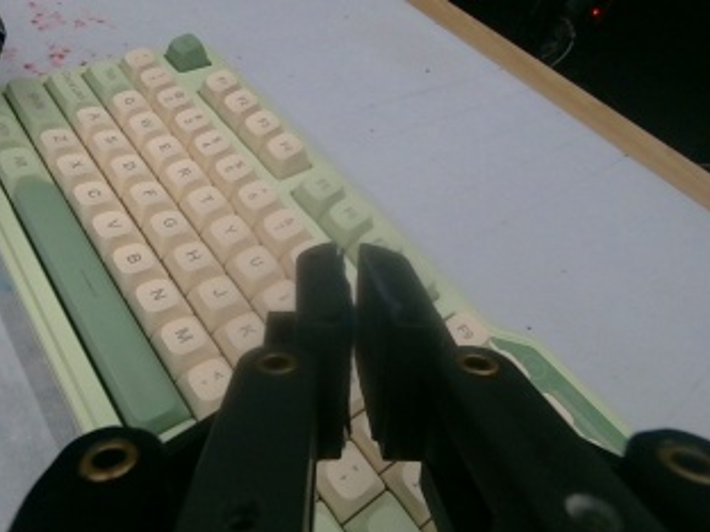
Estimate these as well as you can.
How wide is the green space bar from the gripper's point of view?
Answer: 1.8 centimeters.
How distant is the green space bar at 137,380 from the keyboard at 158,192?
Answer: 8.4 centimeters.
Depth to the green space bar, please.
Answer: 15.4 centimeters.
